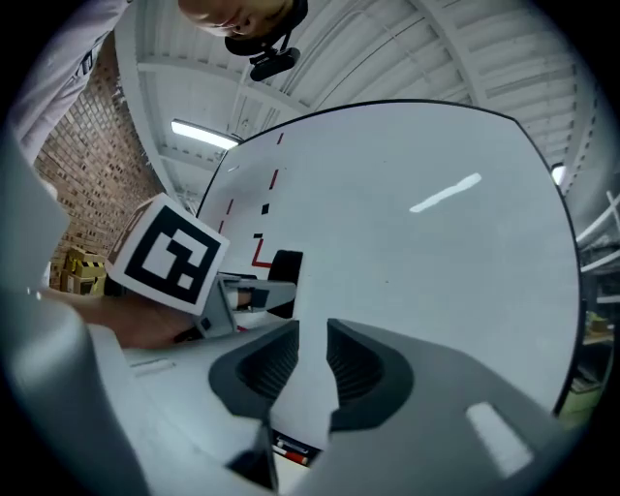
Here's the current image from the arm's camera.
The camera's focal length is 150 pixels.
closest to lens, point (319, 132) or point (258, 128): point (319, 132)
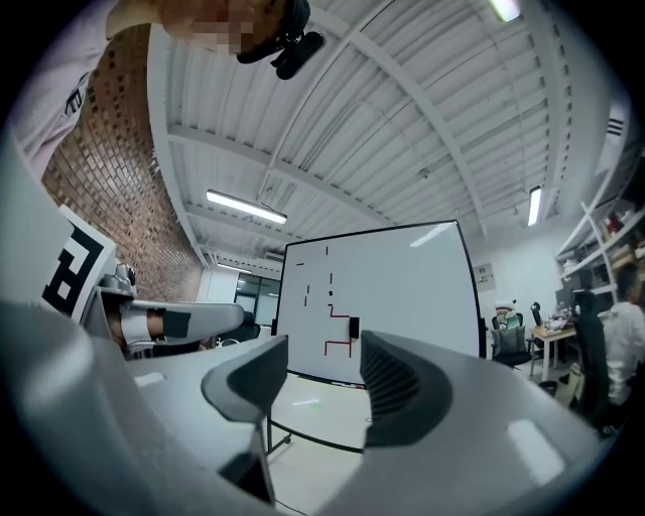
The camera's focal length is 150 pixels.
closest to lens, point (447, 189) or point (210, 277): point (447, 189)
